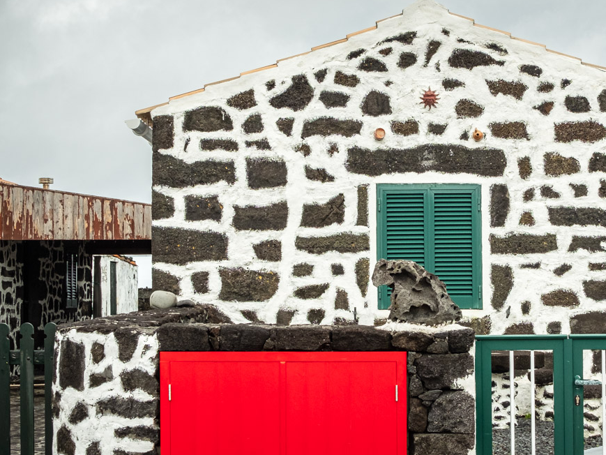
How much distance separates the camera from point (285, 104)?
7705 millimetres

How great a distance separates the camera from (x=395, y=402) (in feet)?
15.7

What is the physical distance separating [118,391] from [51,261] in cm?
1248

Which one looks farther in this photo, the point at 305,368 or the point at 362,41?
the point at 362,41

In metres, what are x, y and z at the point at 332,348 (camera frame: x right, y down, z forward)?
(0.18, 0.68, 4.88)

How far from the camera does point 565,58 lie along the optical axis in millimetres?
7343

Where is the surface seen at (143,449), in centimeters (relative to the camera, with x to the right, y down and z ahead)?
(-88, 125, 506)

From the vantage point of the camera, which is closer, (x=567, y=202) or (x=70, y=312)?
(x=567, y=202)

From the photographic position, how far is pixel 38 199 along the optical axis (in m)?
14.9

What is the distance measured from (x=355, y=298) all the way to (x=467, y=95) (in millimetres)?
2058

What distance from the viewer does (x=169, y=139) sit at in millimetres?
7819

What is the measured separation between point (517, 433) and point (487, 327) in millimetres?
948

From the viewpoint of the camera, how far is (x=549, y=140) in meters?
7.36

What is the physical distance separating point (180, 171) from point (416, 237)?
2165 mm

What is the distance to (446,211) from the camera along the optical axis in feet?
24.7

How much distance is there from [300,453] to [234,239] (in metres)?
3.13

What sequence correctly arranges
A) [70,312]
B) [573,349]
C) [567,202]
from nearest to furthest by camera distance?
[573,349]
[567,202]
[70,312]

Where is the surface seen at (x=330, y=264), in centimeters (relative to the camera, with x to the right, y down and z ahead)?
(26, 33, 767)

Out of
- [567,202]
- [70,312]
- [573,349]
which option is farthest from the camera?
[70,312]

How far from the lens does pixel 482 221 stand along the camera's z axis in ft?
24.7

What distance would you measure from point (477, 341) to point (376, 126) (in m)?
3.25

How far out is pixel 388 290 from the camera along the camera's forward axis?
758 cm

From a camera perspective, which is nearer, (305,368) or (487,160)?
(305,368)
